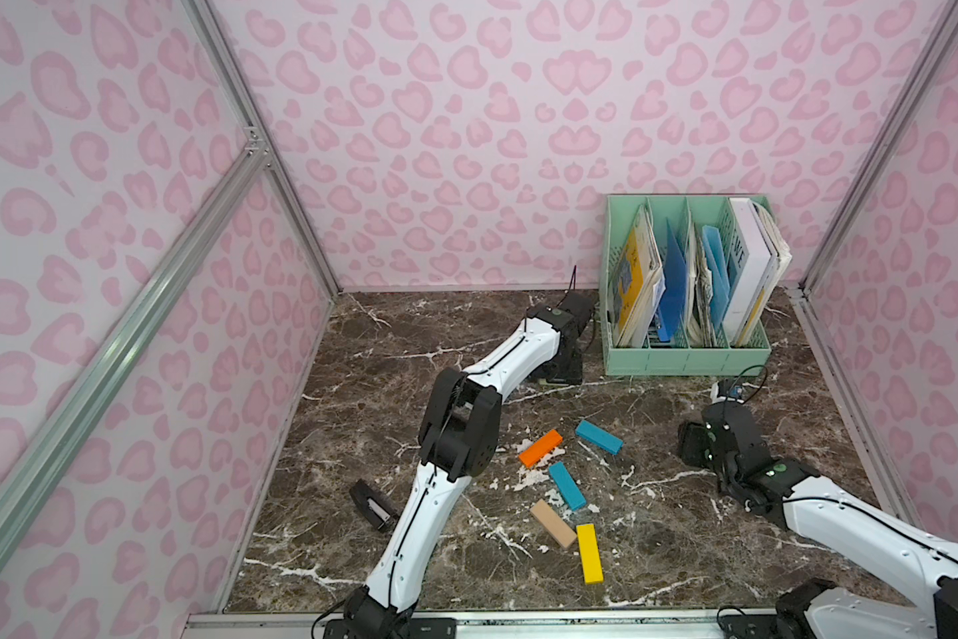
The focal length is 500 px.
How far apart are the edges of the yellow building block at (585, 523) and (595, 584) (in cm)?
9.5
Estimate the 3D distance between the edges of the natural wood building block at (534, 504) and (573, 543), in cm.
9.3
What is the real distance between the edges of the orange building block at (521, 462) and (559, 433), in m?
0.092
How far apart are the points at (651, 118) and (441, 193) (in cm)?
45.9
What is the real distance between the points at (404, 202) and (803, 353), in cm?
94.4
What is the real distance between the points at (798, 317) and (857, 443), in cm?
33.3
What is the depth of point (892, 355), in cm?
100.1
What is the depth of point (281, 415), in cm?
106.3
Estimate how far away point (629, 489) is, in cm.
91.2
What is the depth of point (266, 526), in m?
0.874
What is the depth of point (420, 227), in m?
1.141
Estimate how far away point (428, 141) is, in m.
0.985
